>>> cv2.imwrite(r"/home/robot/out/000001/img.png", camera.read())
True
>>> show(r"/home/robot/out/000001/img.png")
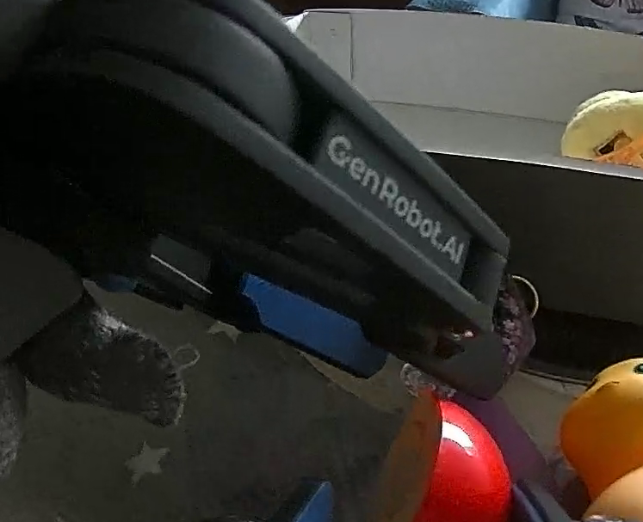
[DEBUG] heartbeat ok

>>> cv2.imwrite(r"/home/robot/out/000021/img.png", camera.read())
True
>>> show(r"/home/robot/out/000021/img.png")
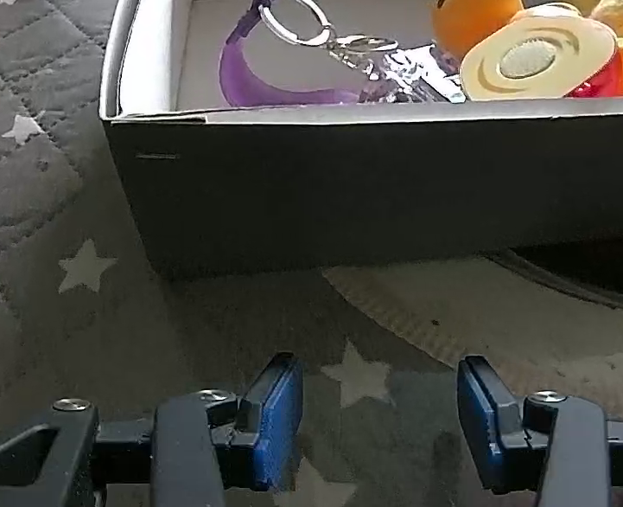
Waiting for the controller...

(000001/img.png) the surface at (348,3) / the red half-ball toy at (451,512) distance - 253 centimetres
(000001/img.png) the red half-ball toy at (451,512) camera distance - 13 centimetres
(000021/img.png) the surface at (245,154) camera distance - 17 centimetres
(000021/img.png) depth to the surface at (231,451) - 10 centimetres
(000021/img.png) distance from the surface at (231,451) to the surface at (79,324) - 13 centimetres
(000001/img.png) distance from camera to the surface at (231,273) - 17 centimetres
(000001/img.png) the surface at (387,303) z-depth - 11 centimetres
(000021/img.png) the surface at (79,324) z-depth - 21 centimetres
